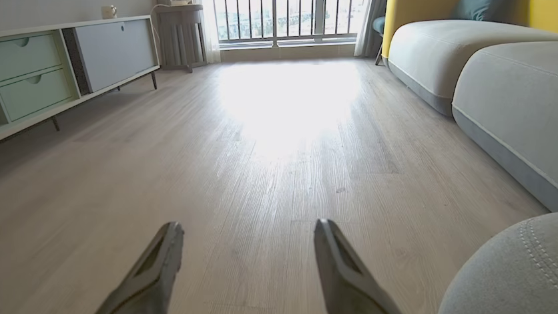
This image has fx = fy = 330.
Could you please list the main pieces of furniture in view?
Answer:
Sofa, low cabinet, small dark side table
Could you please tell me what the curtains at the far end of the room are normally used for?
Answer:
They are normally used to block light and give privacy.
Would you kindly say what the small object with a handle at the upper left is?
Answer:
It appears to be a mug.
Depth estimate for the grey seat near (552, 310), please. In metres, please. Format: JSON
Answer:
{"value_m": 0.24}
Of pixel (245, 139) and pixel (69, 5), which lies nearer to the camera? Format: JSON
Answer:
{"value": "pixel (245, 139)"}
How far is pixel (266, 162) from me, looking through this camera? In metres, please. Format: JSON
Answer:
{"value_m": 1.25}
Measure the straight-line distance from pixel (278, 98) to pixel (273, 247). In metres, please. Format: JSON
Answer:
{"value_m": 1.38}
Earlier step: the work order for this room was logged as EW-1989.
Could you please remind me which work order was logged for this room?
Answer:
The work order logged for this room was EW-1989.
